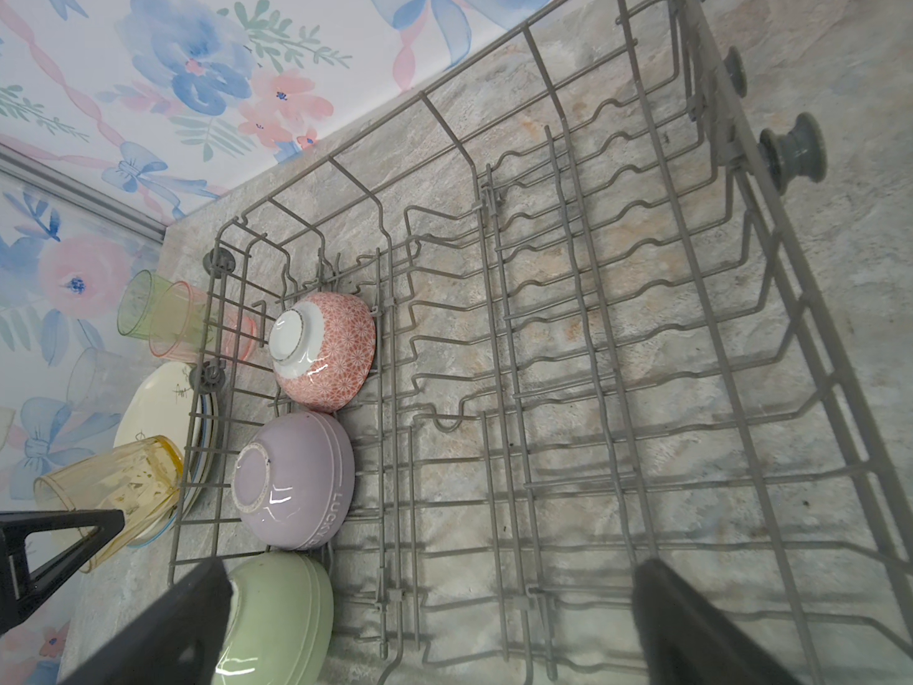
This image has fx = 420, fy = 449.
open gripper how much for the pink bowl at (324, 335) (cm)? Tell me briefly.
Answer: Looks like 9.6 cm.
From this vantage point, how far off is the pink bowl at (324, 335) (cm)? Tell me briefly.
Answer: Looks like 37.3 cm.
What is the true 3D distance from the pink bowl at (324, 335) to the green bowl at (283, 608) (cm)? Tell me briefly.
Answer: roughly 19.9 cm
